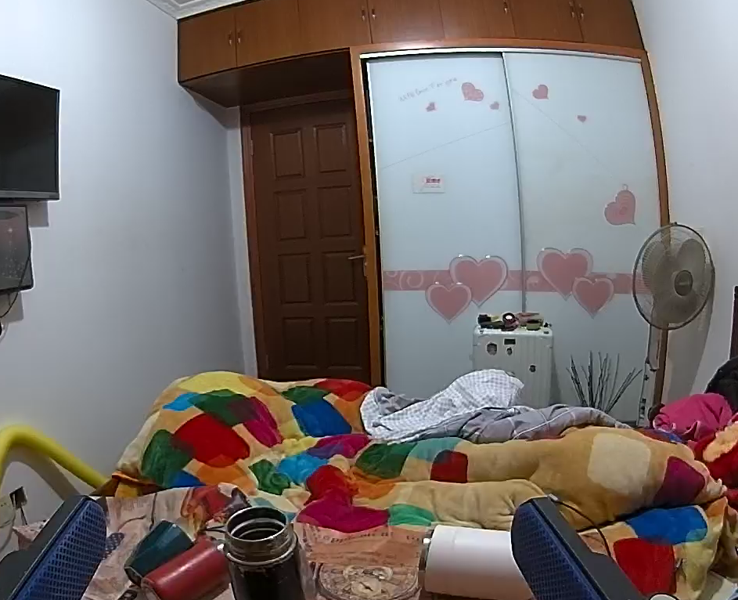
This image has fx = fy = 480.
The photo places the spot at pixel (x=58, y=100) at a depth of 142 centimeters.
The z-distance from the camera to the spot at pixel (x=282, y=266) is 318 centimeters.
Going straight from the spot at pixel (x=282, y=266) to the spot at pixel (x=191, y=314) covers 78 centimeters.
As for the spot at pixel (x=191, y=314) and the spot at pixel (x=615, y=153), the farther away is the spot at pixel (x=191, y=314).
